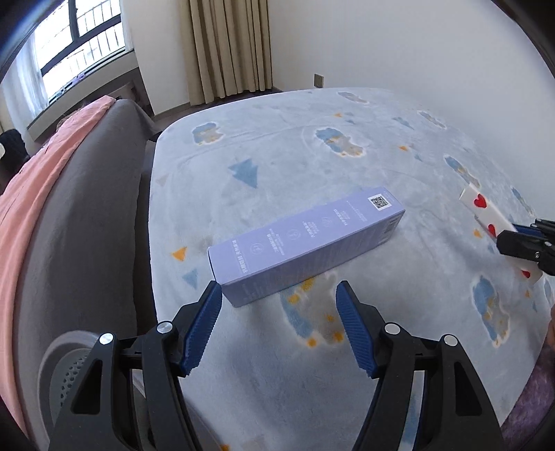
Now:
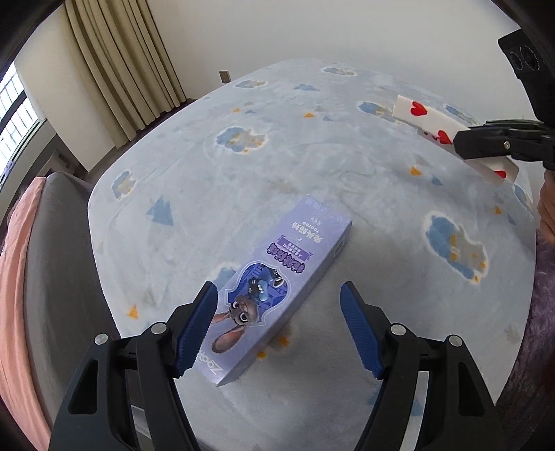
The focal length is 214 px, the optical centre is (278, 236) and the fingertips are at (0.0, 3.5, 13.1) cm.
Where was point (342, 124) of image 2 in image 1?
[429, 167]
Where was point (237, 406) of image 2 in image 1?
[262, 388]
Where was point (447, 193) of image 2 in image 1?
[496, 263]
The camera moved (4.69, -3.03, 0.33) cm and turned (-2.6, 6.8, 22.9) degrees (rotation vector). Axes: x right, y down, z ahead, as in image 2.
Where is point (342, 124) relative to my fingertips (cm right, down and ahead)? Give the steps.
Match in image 1: (429, 167)
Lens distortion: too large to triangulate
Estimated depth ≈ 26.3 cm
Right of the camera ≈ 9.0 cm
Down from the camera ≈ -15.9 cm
Offset = (right, down, depth) - fingertips = (9.0, -15.9, 26.3) - (0.0, 3.5, 13.1) = (9.0, -19.4, 13.2) cm
Would the fingertips close on that exact spot? no
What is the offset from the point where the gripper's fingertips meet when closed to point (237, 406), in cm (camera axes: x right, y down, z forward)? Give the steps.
Match in image 1: (262, 388)
Lens distortion: too large to triangulate
Estimated depth ≈ 12.2 cm
Right of the camera ≈ -3.1 cm
Down from the camera ≈ 12.9 cm
Offset = (right, down, depth) - fingertips = (-3.1, 12.9, 12.2) - (0.0, 3.5, 13.1) = (-3.1, 9.4, -0.9) cm
Would the fingertips close on that exact spot? no
